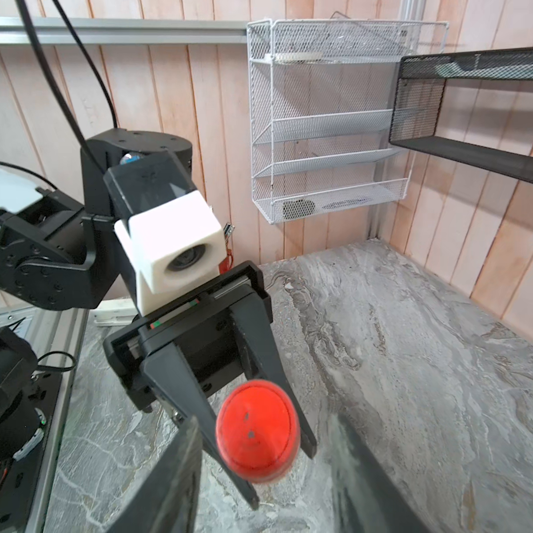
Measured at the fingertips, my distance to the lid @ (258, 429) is 2.5 centimeters.
